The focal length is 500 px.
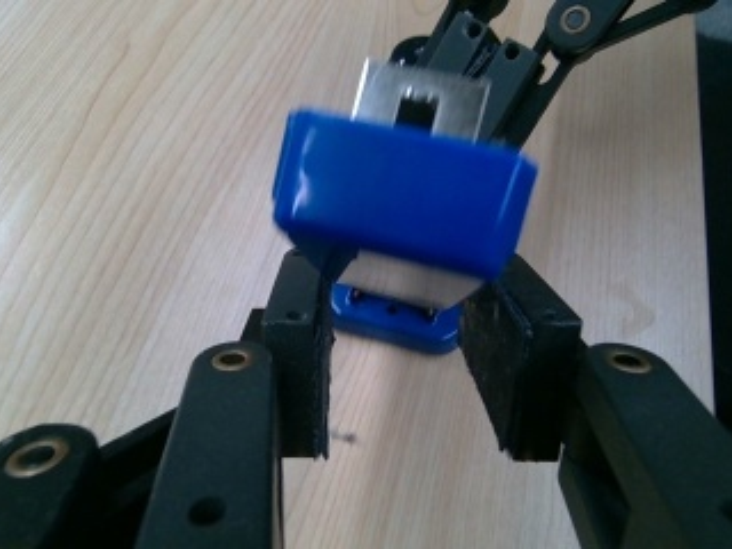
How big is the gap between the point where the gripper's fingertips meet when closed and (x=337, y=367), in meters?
0.05

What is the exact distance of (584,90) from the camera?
220 mm

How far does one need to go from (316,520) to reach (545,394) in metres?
0.09

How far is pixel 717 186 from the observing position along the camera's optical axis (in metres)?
0.26

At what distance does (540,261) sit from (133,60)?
0.651ft

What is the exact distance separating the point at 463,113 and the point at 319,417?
6.3cm

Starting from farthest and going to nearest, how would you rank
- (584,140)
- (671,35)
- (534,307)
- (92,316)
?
1. (671,35)
2. (584,140)
3. (92,316)
4. (534,307)

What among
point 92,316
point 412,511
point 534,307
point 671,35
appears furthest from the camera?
point 671,35

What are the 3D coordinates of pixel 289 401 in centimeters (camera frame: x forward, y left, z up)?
(7.7, 1.2, -2.0)

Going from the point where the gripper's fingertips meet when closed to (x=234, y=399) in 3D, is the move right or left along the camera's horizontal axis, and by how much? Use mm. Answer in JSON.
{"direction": "left", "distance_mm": 22}

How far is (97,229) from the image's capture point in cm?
18.3

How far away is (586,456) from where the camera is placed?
0.07m

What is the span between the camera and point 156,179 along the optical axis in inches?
7.62

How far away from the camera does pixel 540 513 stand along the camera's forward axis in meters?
0.14

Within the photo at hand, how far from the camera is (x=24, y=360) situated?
0.525 ft

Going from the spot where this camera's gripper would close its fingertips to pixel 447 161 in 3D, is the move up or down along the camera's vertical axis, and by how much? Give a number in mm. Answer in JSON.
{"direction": "up", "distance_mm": 22}

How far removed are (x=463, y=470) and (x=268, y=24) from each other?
21.3 centimetres

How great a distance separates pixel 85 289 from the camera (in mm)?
172

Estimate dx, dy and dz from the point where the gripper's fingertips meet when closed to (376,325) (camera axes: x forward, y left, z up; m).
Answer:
(0.044, 0.002, -0.009)

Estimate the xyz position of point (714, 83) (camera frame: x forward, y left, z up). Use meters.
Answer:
(0.277, -0.191, 0.105)

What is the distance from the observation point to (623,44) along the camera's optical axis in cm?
23.4

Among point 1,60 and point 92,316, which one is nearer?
point 92,316

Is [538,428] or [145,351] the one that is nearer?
[538,428]

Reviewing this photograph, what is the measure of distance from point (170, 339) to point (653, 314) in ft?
0.54

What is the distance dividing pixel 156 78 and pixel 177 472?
21.2cm

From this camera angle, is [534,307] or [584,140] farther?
[584,140]

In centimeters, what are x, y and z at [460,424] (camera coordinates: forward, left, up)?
(15.4, -2.9, -4.6)
